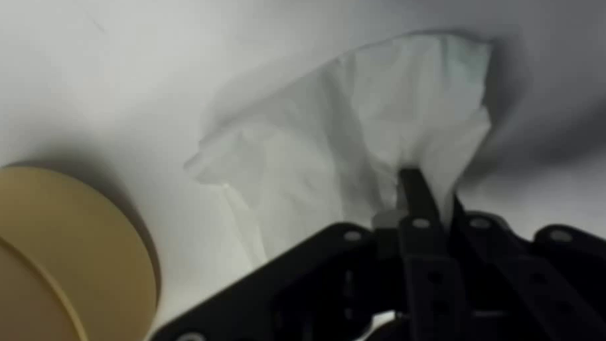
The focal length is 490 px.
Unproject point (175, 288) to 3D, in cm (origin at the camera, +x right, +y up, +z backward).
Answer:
(-5.3, -4.9, -20.9)

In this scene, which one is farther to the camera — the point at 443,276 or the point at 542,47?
the point at 542,47

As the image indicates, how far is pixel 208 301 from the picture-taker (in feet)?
0.32

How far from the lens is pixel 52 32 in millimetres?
182

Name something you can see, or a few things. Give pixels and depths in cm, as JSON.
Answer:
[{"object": "white napkin", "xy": [300, 152], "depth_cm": 17.2}, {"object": "glossy white table", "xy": [68, 60], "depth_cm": 18.4}, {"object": "tan bottle", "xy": [28, 266], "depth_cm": 15.1}]

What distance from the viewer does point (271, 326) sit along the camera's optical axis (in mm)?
93

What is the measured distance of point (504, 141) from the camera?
0.541ft

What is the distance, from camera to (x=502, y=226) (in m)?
0.12

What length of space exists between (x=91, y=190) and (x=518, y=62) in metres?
0.16

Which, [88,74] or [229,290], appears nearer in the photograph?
[229,290]

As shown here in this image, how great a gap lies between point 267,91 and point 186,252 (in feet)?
0.25

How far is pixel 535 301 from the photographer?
0.09 meters

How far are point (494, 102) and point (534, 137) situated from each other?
0.74 inches

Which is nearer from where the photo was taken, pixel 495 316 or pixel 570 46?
pixel 495 316

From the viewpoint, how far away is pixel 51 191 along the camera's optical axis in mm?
181

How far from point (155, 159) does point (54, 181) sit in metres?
0.04

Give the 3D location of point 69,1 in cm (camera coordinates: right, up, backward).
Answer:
(-8.3, 6.1, -17.7)

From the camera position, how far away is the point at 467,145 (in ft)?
0.51
